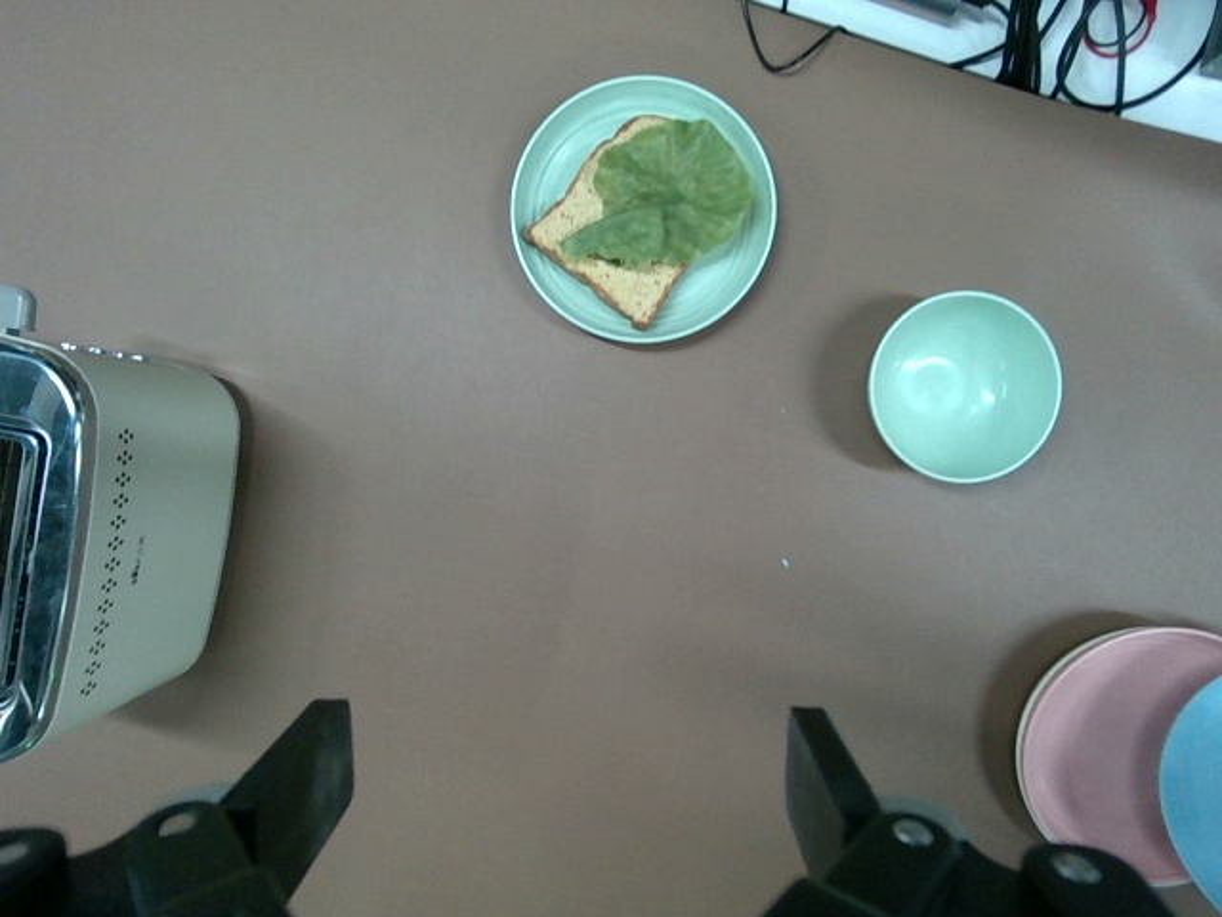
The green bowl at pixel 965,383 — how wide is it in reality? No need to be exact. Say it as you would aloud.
Thirteen centimetres
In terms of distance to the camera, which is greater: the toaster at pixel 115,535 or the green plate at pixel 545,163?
The green plate
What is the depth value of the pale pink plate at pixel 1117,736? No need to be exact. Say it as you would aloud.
Fifty-five centimetres
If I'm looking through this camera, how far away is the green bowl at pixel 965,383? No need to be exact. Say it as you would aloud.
Fifty-five centimetres
